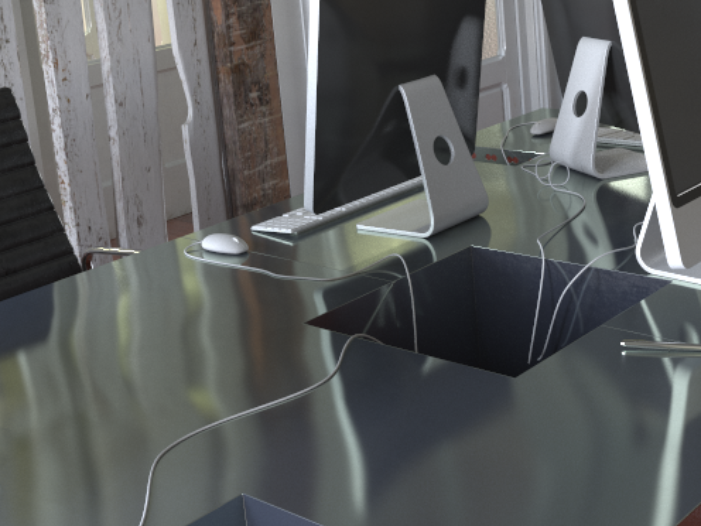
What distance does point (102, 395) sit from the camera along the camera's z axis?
69.6 inches

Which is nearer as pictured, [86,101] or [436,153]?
[436,153]

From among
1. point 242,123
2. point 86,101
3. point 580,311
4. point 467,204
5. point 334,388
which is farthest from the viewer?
point 242,123

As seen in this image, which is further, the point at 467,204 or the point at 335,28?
the point at 467,204

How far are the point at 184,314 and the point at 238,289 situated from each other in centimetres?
13

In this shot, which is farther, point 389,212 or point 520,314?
point 389,212

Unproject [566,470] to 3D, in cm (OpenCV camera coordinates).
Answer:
(24, 23, 144)

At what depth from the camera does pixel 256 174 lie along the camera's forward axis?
356cm

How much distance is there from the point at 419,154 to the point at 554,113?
105 cm

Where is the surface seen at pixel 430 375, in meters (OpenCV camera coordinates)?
(0.11, 0.15, 1.73)

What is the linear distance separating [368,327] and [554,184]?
687 millimetres

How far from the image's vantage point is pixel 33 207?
2.64m

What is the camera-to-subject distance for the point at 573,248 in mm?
2181

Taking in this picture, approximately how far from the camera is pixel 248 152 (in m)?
3.53

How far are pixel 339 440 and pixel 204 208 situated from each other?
2002 mm

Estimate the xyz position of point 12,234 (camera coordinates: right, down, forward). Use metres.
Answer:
(-0.70, -0.06, 2.60)

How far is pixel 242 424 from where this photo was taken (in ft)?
5.36

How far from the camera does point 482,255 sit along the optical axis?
2238mm

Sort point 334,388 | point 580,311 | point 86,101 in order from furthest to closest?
1. point 86,101
2. point 580,311
3. point 334,388

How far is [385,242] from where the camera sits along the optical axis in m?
2.31

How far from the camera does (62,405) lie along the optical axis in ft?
5.74

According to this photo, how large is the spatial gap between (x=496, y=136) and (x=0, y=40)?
3.99 ft

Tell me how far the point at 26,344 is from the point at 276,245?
55cm
